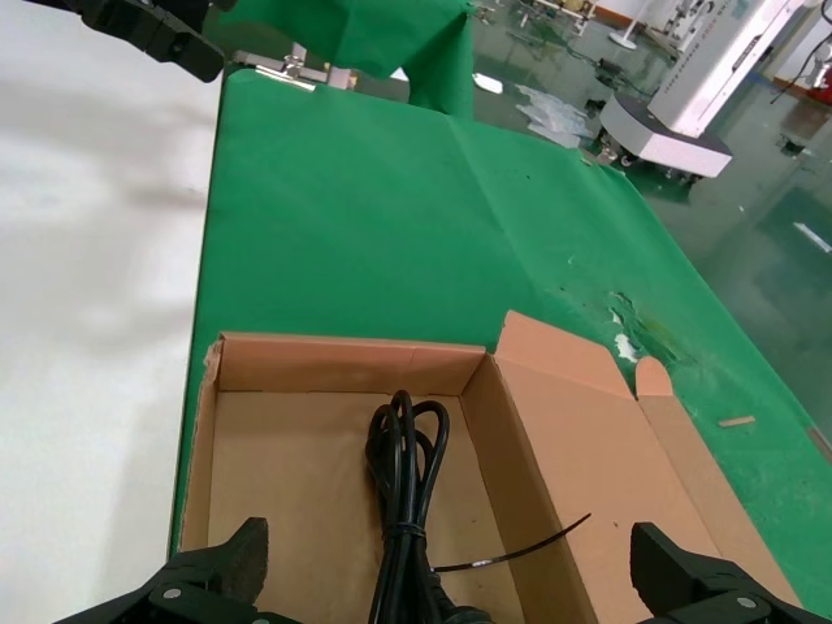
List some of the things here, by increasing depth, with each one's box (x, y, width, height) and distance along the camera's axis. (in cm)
black coiled cable: [365, 391, 126, 233], 27.5 cm
cardboard box: [181, 313, 615, 311], 32.7 cm
white wheeled machine: [601, 0, 202, 177], 279.3 cm

